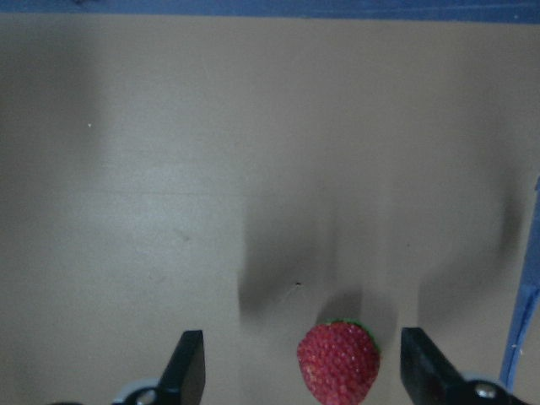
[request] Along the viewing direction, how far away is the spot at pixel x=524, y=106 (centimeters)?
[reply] 14.1
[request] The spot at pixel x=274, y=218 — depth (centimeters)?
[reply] 15.9
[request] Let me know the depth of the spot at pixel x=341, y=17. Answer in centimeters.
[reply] 14.1
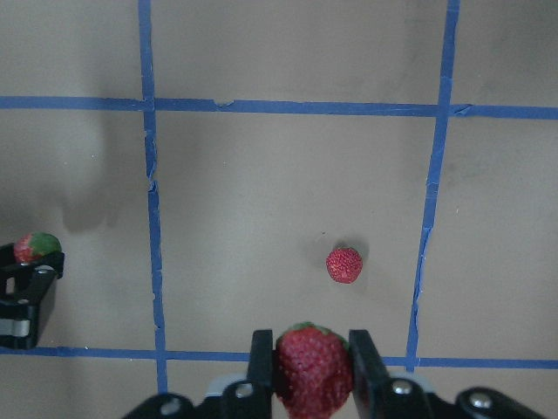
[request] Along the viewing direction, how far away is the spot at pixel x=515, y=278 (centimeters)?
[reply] 37.0
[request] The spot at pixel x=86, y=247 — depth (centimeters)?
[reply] 36.7
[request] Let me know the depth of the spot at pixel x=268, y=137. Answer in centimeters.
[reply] 34.1
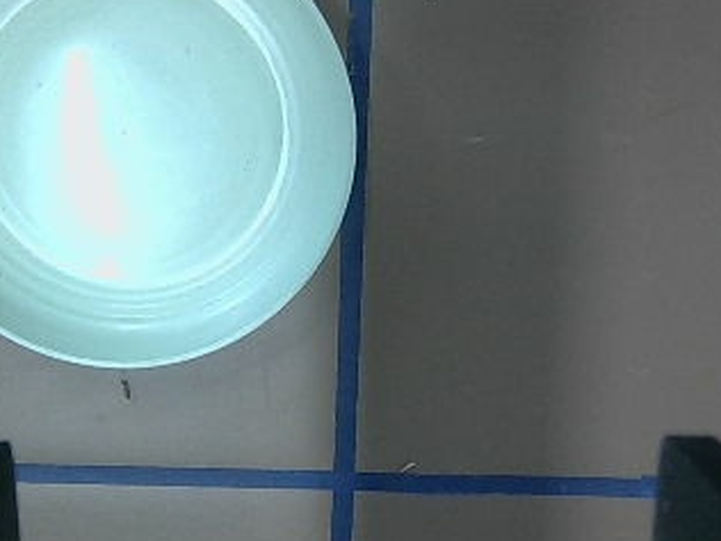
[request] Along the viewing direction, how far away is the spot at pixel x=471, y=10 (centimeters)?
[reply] 44.3
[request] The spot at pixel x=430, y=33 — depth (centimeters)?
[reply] 44.5
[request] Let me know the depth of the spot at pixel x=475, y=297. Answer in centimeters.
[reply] 48.2
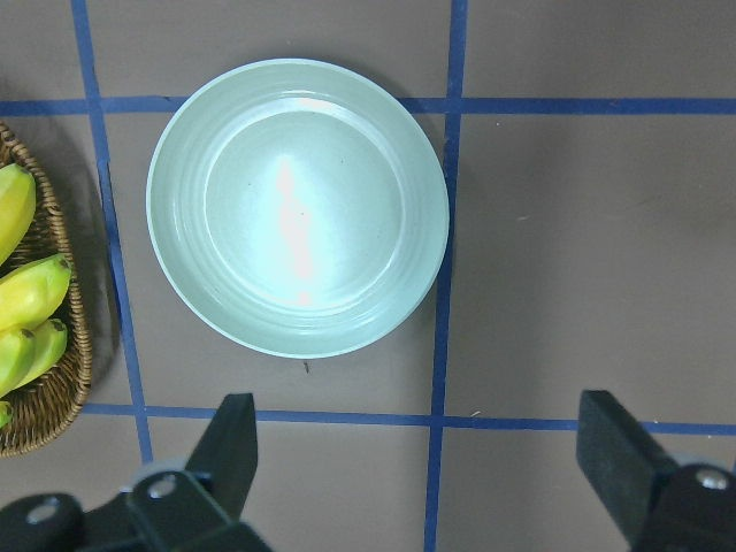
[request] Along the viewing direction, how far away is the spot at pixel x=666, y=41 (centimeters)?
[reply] 32.7
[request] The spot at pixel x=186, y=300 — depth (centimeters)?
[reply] 36.7
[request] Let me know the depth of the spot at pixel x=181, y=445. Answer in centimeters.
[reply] 44.2
